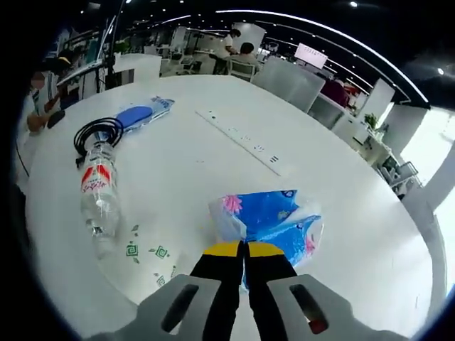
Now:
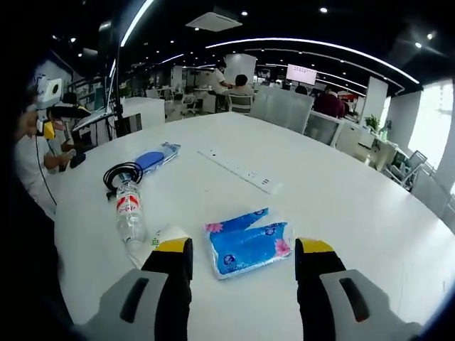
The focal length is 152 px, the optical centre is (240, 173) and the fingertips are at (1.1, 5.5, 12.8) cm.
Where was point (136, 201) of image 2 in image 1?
[108, 173]
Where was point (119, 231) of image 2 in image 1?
[83, 214]
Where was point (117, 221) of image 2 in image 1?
[81, 200]
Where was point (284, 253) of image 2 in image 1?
[308, 253]
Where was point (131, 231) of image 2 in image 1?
[99, 220]
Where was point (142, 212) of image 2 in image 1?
[115, 189]
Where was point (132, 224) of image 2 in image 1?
[101, 211]
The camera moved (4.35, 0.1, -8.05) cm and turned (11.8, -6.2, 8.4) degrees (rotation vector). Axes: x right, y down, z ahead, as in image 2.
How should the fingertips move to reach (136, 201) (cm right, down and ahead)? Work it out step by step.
Same point in image 1: (108, 173)
Lens distortion: too large to triangulate
Depth by eye: about 23.3 cm
Right of the camera: about -19.6 cm
Down from the camera: about 5.3 cm
Offset = (right, down, depth) - fingertips = (-19.6, 5.3, 23.3) - (1.1, 5.5, 12.8) = (-20.7, -0.2, 10.5) cm
Between the fingers? no
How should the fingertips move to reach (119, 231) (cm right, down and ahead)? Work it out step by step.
Same point in image 1: (83, 214)
Lens distortion: too large to triangulate
Depth by eye: about 18.4 cm
Right of the camera: about -20.9 cm
Down from the camera: about 10.1 cm
Offset = (right, down, depth) - fingertips = (-20.9, 10.1, 18.4) - (1.1, 5.5, 12.8) = (-22.0, 4.6, 5.6) cm
Between the fingers? no
